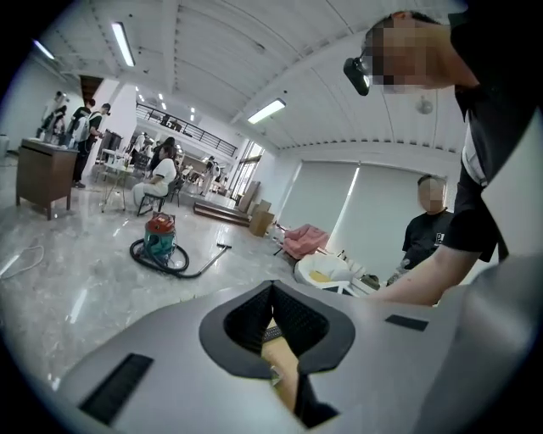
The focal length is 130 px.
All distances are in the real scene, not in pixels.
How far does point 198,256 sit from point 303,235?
207.8 centimetres

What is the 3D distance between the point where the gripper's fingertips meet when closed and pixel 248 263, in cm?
190.3

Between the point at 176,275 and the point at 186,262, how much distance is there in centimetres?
24.6

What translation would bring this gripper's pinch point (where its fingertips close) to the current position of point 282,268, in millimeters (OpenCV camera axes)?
(228, 833, 2054)

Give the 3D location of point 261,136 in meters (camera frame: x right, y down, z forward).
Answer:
(-0.249, -2.613, 3.704)

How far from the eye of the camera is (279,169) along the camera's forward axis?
4082 mm

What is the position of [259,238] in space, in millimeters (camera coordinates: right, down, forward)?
(-268, 533, 3284)

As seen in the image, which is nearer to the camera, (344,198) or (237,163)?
(344,198)

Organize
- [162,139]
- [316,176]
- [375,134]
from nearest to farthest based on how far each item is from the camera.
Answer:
[375,134], [316,176], [162,139]

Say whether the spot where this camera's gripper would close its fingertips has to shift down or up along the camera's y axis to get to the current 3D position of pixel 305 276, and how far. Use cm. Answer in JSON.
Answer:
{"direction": "down", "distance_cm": 81.8}

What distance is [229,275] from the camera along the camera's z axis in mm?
1420

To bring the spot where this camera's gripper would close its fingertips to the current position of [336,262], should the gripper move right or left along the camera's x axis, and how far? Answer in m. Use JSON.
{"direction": "right", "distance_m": 1.132}

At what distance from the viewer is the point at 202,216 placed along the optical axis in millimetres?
3075

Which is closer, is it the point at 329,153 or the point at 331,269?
the point at 331,269

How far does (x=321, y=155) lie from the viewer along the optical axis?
9.800 feet

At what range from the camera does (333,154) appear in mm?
2688

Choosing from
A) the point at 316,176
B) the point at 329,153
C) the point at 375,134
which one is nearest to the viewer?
the point at 375,134

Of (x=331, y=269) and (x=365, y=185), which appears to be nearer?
(x=331, y=269)

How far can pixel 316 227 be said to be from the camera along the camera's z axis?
274.2 centimetres

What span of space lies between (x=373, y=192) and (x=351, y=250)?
46.88 inches

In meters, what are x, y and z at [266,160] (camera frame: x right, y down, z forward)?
(-0.107, -2.286, 4.822)

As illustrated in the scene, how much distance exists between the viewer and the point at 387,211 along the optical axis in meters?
1.796

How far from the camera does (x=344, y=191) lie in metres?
2.512

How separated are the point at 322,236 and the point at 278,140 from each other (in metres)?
3.133

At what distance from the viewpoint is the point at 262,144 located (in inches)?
151.16

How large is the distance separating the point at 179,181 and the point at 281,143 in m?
3.223

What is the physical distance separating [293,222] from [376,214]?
1971 millimetres
